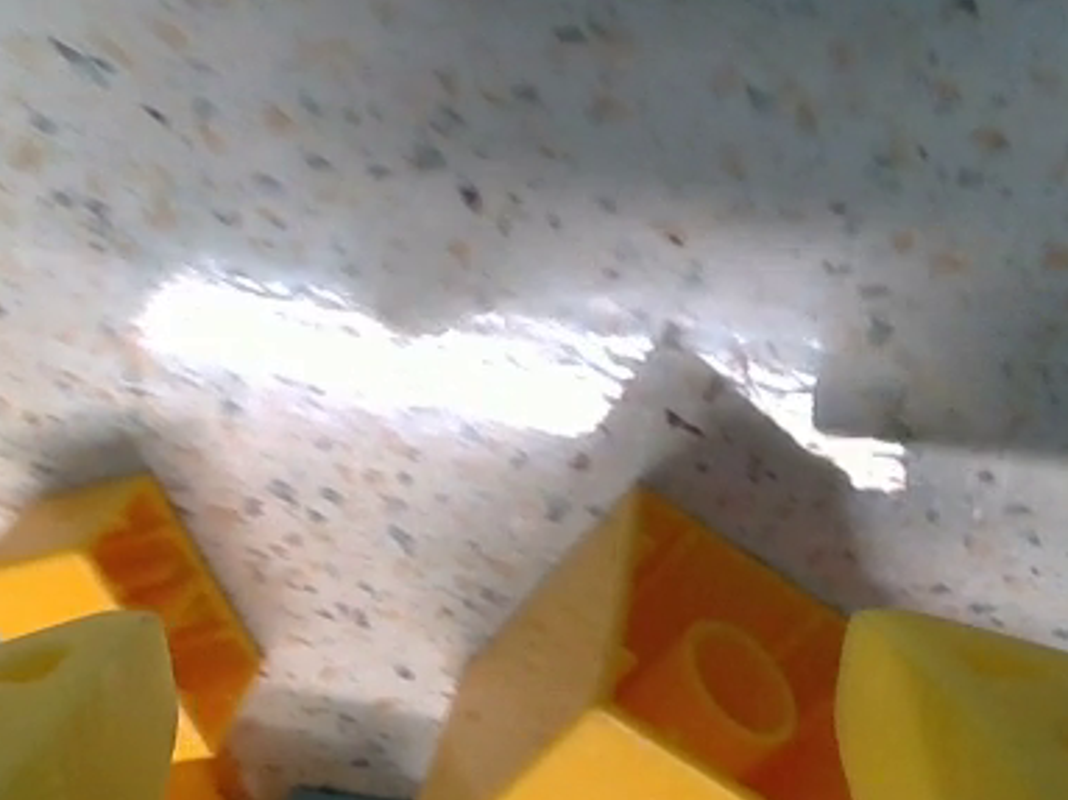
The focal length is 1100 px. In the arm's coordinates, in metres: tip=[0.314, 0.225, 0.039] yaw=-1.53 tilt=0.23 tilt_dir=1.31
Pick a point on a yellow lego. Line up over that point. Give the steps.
Yellow lego: pixel (662, 751)
Spot straight below the gripper: (558, 478)
Offset right in the image ≈ 0.014 m
Offset up in the image ≈ -0.006 m
Image right, in the arm's axes = (cos(yaw), sin(yaw)) = (cos(-1.53), sin(-1.53)) = (0.041, -0.999)
Image up, in the arm's axes = (-sin(yaw), cos(yaw)) = (0.999, 0.041)
Move = offset right * image right + offset up * image up = 0.014 * (0.041, -0.999) + (-0.006) * (0.999, 0.041) = (-0.005, -0.014) m
New position = tip + move = (0.314, 0.225) + (-0.005, -0.014) = (0.309, 0.211) m
Distance to move = sqrt((-0.005)^2 + (-0.014)^2) = 0.015 m
Lined up to begin with (within 0.02 m)? 0.015 < 0.02, so yes
